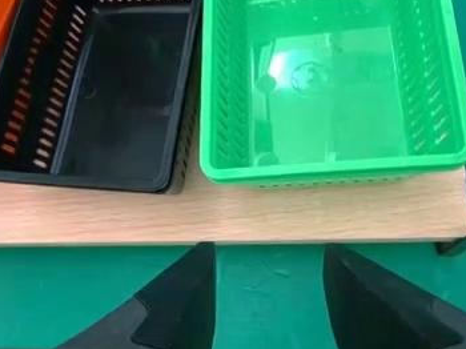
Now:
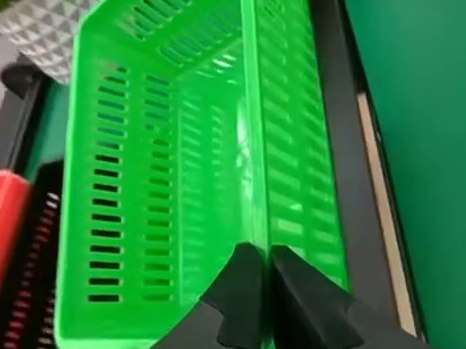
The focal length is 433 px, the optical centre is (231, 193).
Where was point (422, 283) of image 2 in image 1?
hidden
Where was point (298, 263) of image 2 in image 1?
on the gripper
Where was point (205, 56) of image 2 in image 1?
out of view
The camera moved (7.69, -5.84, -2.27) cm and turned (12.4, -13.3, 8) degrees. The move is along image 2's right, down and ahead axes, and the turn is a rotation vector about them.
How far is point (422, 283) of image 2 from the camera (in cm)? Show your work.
Match in image 1: hidden, so can't triangulate
Estimated depth ≈ 26.7 cm
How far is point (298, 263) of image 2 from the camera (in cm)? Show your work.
Match in image 1: it moves with the camera, so can't triangulate
Estimated depth ≈ 9.2 cm
